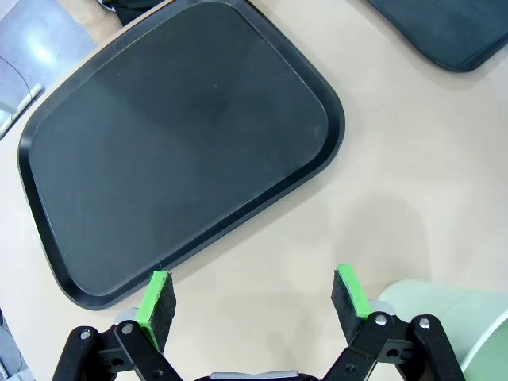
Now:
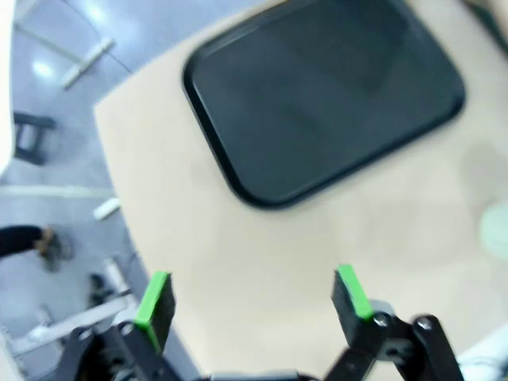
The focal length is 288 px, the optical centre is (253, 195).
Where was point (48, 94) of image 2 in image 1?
out of view
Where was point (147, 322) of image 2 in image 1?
on the gripper
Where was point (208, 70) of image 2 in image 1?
[39, 145]
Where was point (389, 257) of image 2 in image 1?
[237, 363]
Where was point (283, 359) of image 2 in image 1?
out of view
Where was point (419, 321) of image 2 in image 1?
on the gripper
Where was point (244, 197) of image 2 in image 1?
[70, 292]
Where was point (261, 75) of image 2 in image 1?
[81, 147]
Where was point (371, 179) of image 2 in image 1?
[201, 270]
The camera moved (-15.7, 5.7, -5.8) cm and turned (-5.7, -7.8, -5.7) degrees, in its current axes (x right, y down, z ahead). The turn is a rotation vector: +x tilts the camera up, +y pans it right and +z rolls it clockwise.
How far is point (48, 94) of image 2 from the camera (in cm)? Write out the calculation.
Same point in image 1: out of view, so can't triangulate
Depth ≈ 161.2 cm
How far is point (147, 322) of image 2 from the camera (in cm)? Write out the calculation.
Same point in image 1: it moves with the camera, so can't triangulate
Depth ≈ 9.3 cm
